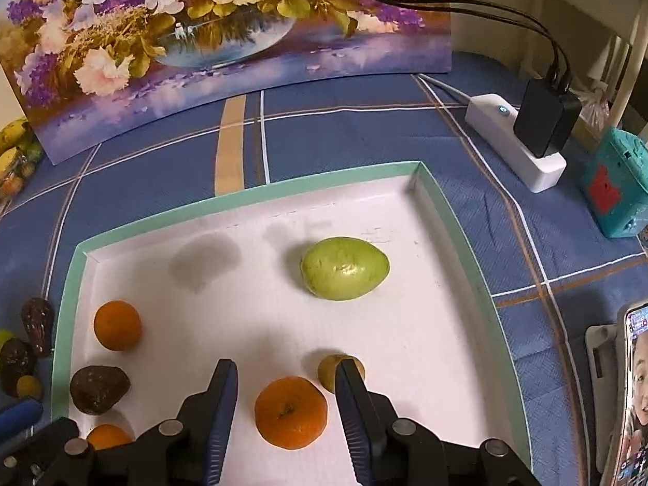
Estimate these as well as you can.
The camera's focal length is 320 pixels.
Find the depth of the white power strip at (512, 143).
It's 21.6 cm away.
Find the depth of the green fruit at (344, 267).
It's 17.7 cm away.
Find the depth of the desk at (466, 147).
It's 24.8 cm away.
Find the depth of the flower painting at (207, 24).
It's 26.3 cm away.
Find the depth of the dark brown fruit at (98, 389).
It's 17.4 cm away.
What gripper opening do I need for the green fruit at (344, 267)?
I'd say 3.7 cm.
